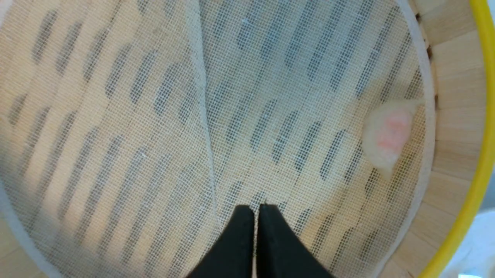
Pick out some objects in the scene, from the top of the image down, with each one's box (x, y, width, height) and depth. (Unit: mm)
- beige mesh steamer liner: [0, 0, 435, 277]; 191 mm
- bamboo steamer basket: [0, 0, 495, 277]; 164 mm
- translucent dumpling: [362, 100, 61, 81]; 184 mm

